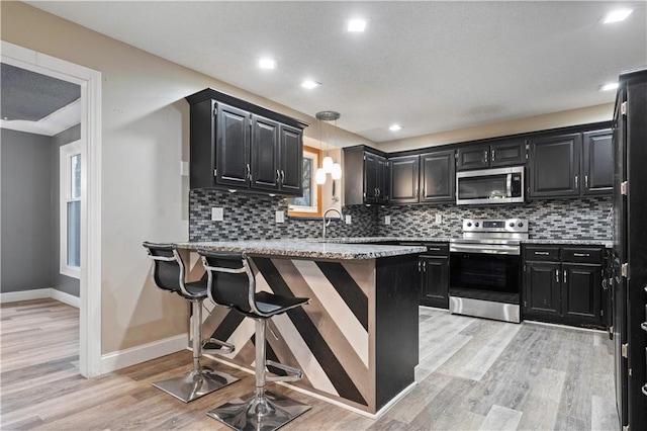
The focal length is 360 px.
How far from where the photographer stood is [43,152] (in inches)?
212

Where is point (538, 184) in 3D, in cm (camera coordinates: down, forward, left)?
(-38, 437, -263)

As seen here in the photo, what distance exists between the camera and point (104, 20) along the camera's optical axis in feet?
8.32

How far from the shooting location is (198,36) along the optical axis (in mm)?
2744

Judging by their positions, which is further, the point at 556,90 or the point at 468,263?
the point at 468,263

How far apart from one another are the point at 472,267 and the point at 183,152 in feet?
11.8

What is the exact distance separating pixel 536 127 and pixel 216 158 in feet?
13.4

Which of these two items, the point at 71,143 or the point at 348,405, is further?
the point at 71,143

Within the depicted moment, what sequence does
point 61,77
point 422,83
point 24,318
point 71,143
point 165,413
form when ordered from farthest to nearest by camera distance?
point 71,143 → point 24,318 → point 422,83 → point 61,77 → point 165,413

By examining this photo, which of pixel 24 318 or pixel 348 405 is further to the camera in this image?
pixel 24 318

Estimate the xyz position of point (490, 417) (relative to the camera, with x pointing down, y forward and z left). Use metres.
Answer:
(1.16, 2.05, -0.96)

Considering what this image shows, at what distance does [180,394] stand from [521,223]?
4.35 m

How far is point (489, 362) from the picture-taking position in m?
2.91

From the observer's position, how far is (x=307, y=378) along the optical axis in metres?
2.38

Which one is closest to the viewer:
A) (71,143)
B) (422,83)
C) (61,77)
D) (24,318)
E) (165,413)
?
(165,413)

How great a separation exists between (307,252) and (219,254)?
1.62 feet

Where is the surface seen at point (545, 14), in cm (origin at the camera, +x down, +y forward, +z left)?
(-137, 243, -151)

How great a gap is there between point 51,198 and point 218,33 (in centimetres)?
450

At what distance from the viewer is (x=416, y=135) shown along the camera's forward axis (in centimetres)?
563

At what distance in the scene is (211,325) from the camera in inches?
120

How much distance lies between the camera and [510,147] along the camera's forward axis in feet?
15.1

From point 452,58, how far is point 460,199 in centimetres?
233

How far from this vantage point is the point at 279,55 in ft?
9.97
